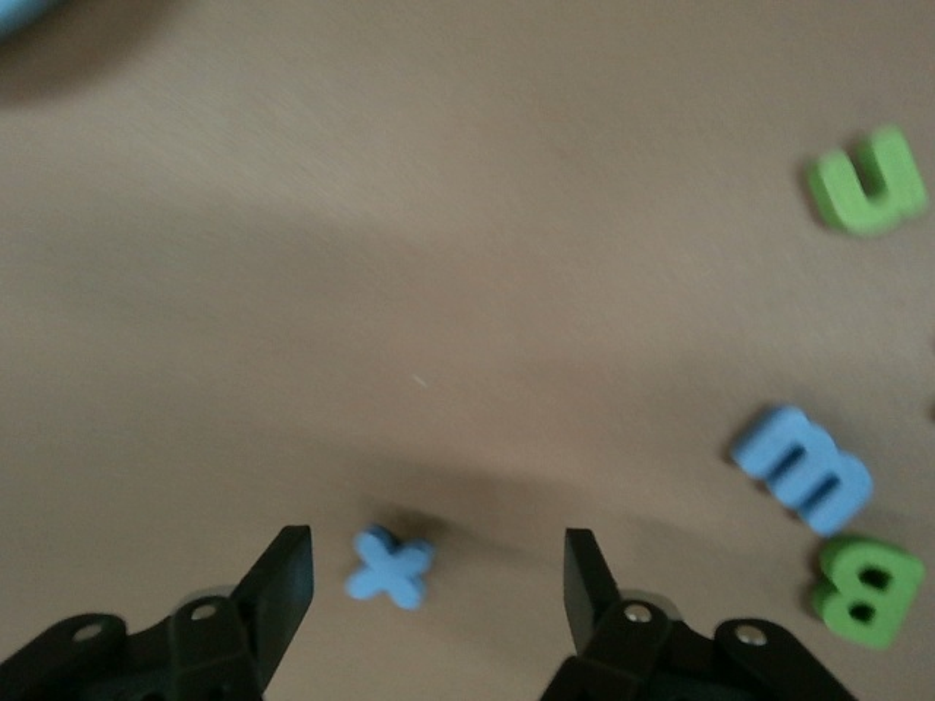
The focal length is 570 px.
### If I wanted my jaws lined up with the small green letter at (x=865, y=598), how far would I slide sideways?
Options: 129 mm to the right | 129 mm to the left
129 mm to the right

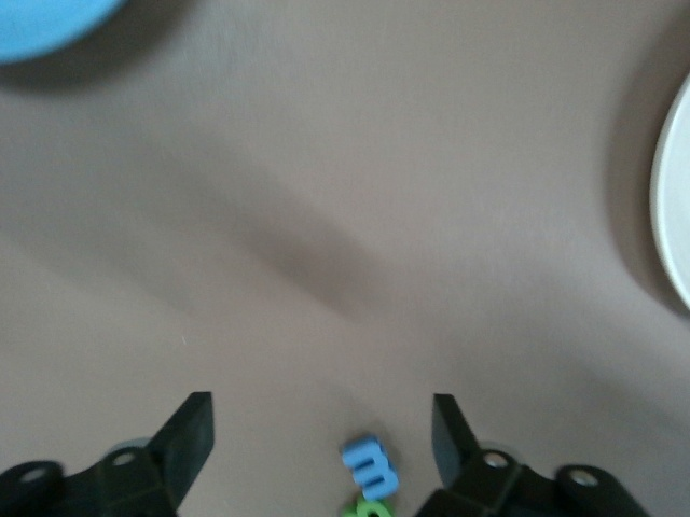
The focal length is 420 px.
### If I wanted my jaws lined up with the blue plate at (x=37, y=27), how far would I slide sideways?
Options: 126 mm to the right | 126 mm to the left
126 mm to the left

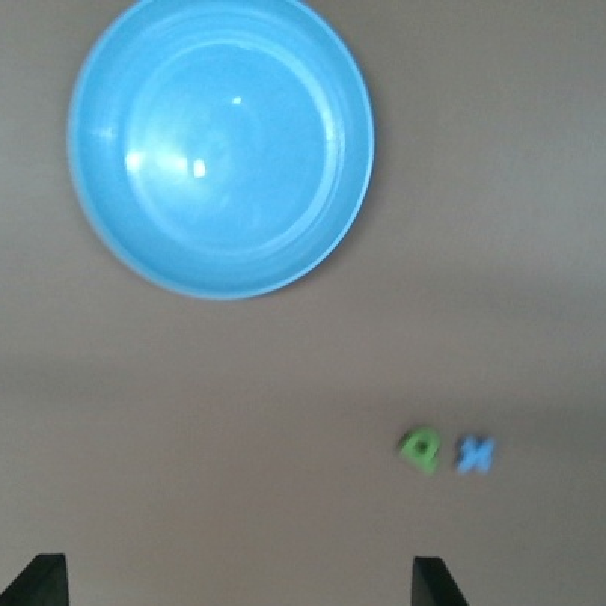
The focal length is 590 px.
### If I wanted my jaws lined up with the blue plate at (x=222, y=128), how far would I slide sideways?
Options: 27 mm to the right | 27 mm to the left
27 mm to the left

